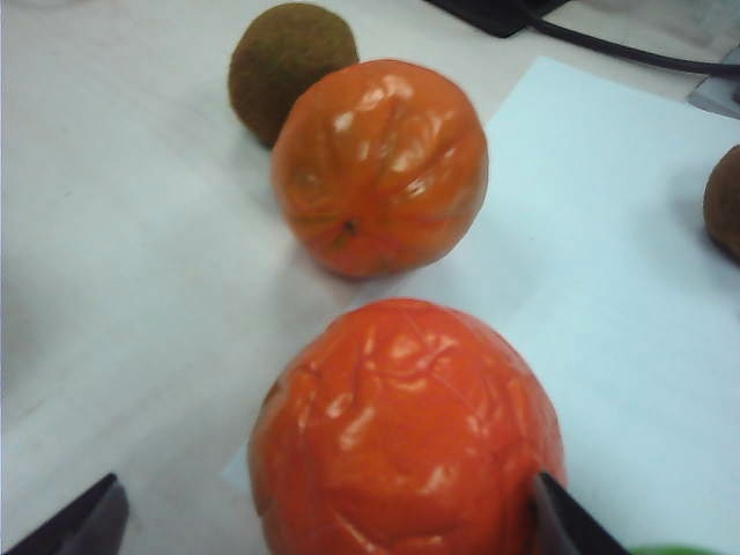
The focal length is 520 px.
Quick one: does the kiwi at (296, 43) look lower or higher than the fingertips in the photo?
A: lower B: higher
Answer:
B: higher
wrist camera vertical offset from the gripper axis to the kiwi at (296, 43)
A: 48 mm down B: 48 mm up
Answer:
B: 48 mm up
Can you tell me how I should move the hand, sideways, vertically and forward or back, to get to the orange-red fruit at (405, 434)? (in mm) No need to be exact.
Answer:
14 mm right, 7 mm up, 5 mm forward.
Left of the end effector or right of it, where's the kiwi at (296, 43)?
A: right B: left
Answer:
B: left
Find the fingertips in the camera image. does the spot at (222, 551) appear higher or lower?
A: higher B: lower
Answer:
B: lower
